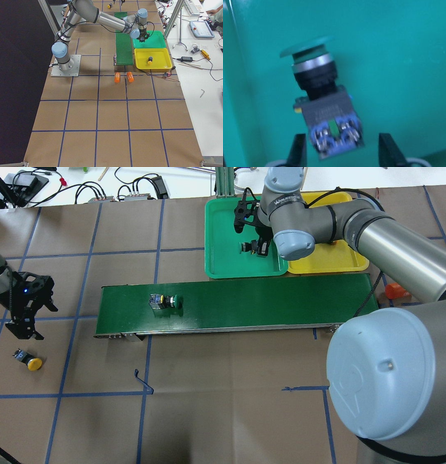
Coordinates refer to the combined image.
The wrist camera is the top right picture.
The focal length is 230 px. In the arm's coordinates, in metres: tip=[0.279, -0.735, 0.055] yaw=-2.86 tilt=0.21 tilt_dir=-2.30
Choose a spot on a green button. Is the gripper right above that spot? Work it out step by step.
Green button: pixel (321, 98)
Spot straight below the gripper: (342, 148)
Offset right in the image ≈ -0.012 m
Offset up in the image ≈ 0.034 m
Image right, in the arm's axes = (cos(yaw), sin(yaw)) = (cos(-2.86), sin(-2.86)) = (-0.961, -0.278)
Image up, in the arm's axes = (-sin(yaw), cos(yaw)) = (0.278, -0.961)
Move = offset right × image right + offset up × image up = -0.012 × (-0.961, -0.278) + 0.034 × (0.278, -0.961) = (0.021, -0.029) m
New position = tip + move = (0.279, -0.735) + (0.021, -0.029) = (0.300, -0.764) m
Length of the move = √(0.021² + (-0.029)²) = 0.036 m
Lined up (within 0.02 m)? 0.036 ≥ 0.02, so no
